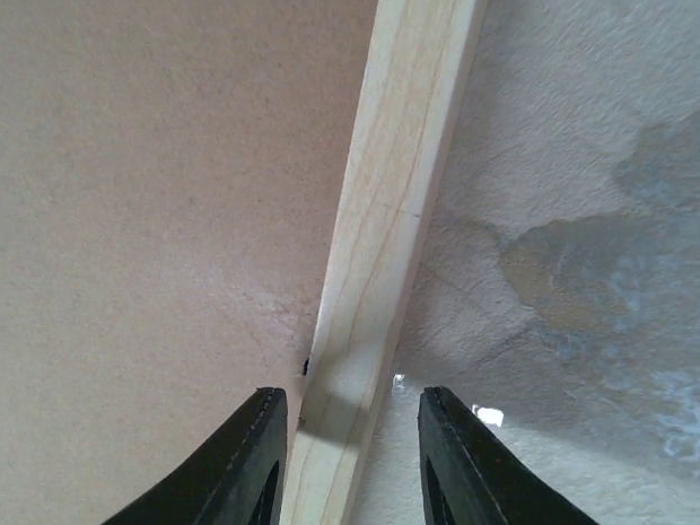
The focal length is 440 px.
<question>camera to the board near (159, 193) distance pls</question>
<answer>~0.111 m</answer>
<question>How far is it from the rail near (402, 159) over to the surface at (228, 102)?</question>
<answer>~0.046 m</answer>
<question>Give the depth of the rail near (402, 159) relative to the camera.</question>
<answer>~0.076 m</answer>
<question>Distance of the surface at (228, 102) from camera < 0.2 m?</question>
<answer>yes</answer>
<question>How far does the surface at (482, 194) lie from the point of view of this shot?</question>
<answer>~0.087 m</answer>
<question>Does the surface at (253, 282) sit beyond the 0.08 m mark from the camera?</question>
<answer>yes</answer>
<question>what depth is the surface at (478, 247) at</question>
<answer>~0.090 m</answer>
